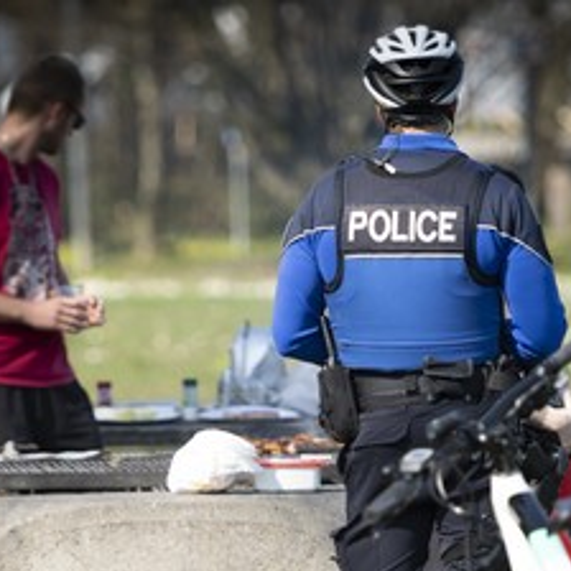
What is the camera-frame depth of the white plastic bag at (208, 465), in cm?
1775.0
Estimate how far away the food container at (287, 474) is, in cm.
1809.4
